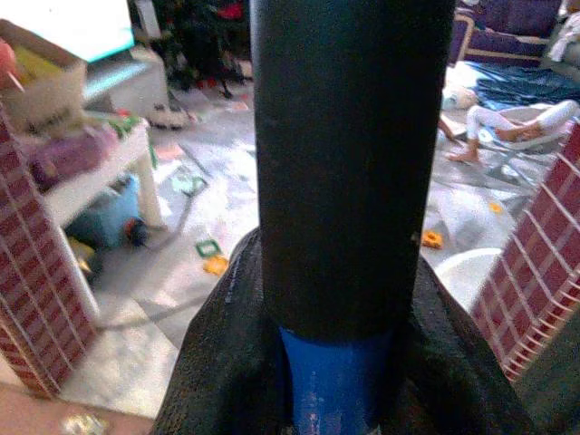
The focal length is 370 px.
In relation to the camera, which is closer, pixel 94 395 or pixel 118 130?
pixel 94 395

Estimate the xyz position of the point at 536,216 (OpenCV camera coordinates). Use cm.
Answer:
(37.3, 0.0, 55.6)

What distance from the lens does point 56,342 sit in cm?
82.7

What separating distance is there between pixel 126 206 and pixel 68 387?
0.58 metres

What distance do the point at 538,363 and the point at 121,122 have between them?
46.08 inches

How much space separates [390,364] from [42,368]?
3.157 ft

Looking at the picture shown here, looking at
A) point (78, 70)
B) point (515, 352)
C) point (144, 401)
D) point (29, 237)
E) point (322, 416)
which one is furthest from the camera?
point (78, 70)

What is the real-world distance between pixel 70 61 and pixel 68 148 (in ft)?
1.09

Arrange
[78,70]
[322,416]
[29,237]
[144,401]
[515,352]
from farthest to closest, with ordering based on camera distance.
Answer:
[78,70], [144,401], [29,237], [515,352], [322,416]

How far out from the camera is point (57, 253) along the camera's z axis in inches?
31.46

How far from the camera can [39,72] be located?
1.02 meters

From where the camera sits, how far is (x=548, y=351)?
51.6 cm

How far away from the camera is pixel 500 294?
0.63 meters

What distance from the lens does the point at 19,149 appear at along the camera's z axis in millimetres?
669

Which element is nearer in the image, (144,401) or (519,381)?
(519,381)

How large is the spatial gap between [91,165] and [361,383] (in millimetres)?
963

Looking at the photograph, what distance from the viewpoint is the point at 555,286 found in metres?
0.49

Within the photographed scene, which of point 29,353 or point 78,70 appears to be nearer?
point 29,353

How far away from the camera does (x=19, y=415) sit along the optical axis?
2.684 feet

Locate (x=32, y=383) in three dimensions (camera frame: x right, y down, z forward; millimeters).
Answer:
(-563, 367, 814)

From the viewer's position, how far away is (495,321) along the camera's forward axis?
63.4cm

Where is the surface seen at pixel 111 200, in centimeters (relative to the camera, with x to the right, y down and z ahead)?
(-56.8, -4.9, 118.3)

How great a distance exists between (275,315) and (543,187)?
2.059 feet
